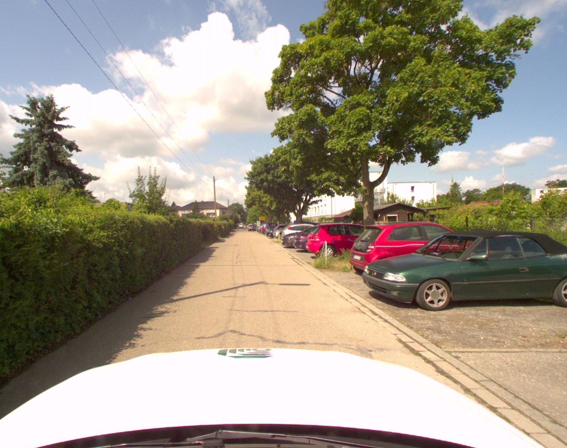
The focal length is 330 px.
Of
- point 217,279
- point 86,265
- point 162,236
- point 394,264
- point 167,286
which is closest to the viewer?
point 86,265

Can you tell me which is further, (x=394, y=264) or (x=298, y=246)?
(x=298, y=246)

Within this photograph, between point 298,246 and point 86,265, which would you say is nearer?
point 86,265

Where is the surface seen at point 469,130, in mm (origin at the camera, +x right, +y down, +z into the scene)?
(4372, -2199, 8577)

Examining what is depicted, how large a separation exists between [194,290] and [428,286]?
477 centimetres

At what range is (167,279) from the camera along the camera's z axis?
28.9ft

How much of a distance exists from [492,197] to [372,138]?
18138 millimetres

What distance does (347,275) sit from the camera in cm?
984

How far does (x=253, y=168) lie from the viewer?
25837mm

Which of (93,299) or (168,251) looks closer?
(93,299)

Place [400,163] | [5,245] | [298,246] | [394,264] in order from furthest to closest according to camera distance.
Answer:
[298,246]
[400,163]
[394,264]
[5,245]

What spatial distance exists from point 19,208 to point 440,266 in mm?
6454

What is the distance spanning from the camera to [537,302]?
681 cm

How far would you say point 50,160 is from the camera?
1050 inches

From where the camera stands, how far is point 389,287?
622cm

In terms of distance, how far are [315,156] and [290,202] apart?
14.8 meters

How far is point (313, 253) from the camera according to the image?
46.1 feet

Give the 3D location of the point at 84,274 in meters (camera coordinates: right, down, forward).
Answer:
(-2.93, 0.73, 4.47)

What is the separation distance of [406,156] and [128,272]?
10650 millimetres

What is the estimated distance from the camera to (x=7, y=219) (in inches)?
117

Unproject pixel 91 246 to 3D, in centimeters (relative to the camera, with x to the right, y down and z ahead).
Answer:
(-312, 36, 495)

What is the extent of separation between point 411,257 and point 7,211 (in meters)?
6.66

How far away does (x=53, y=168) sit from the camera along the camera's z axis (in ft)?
82.7
